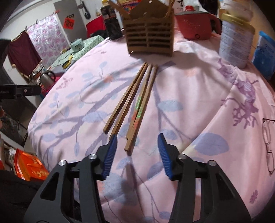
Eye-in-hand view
[request] Farther one, the slatted wooden holder at column 149, row 39 or the table at column 197, row 96?
[reply] the slatted wooden holder
[request] how far between point column 197, row 120 and the table at column 197, row 96
[reply] 5.4 cm
[request] In three-dimensional space, how far apart are the slatted wooden holder at column 149, row 39 and point column 133, row 190?
[reply] 34.0 cm
[request] Give the depth of point column 130, row 42 relative to the camera.
[reply] 27.9 cm
[request] Please determine how far apart point column 130, row 42 and point column 59, row 67 are.
[reply] 167.5 cm
[request] What depth does the camera see point column 94, row 150 at?
[reply] 15.0 cm
[request] How far into the scene is point column 49, row 139, counting from the camera?
[reply] 17.1 cm
[request] Depth of point column 197, row 120 from the viewer?
[reply] 15.0 cm
